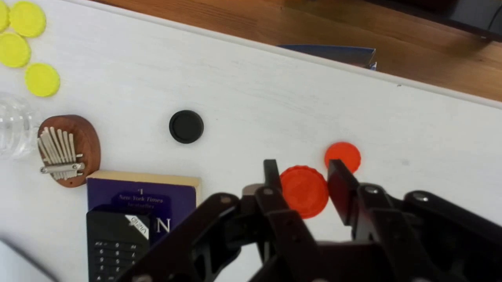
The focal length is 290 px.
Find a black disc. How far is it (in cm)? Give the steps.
Pixel: (185, 123)
Endpoints: (169, 126), (203, 126)
Apparent size = 203 - 169 = 34 px
True size ≈ 3.1 cm
Depth = focal length × true size / apparent size = 290 × 3.1 / 34 = 26.4 cm
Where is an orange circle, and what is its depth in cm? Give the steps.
Pixel: (304, 183)
Endpoints: (291, 167), (319, 212)
Apparent size = √((319 - 291)² + (212 - 167)²) = 53 px
True size ≈ 3.0 cm
Depth = focal length × true size / apparent size = 290 × 3.0 / 53 = 16.4 cm
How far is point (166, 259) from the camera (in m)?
0.087
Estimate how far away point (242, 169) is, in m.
0.268
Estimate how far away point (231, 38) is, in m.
0.254
